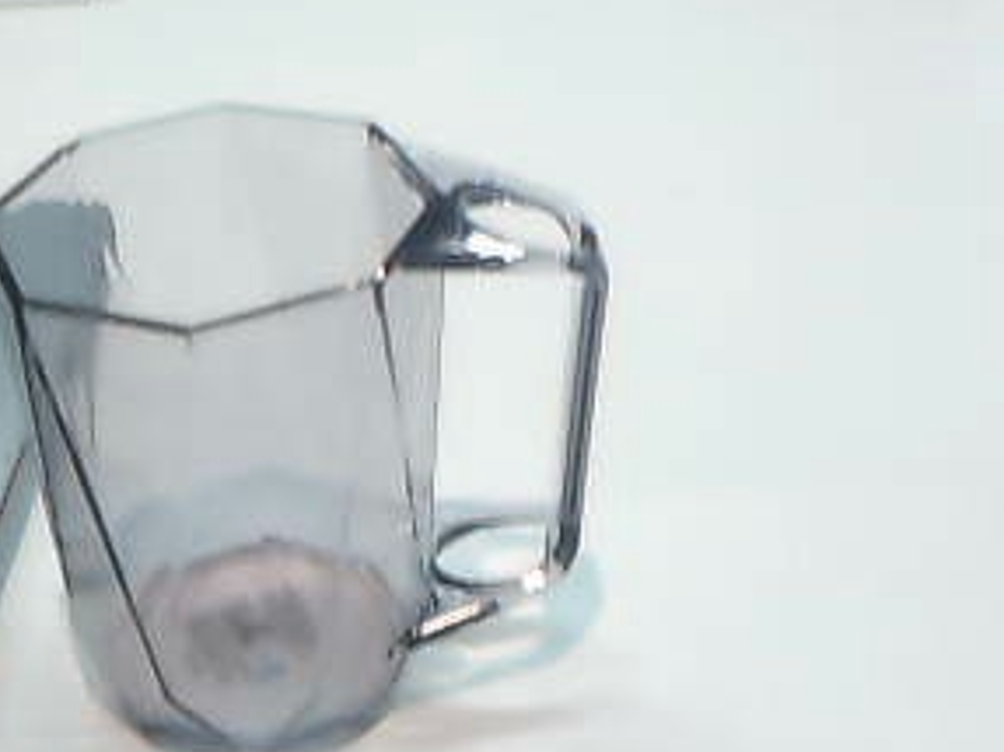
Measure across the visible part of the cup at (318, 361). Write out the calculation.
Real size ≈ 11.5 cm
Edge pixels: (262, 109), (394, 696)
Apparent size = √((394 − 262)² + (696 − 109)²) = 602 px
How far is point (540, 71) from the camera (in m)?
0.557
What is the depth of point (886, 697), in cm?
29.9
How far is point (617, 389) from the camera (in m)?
0.391
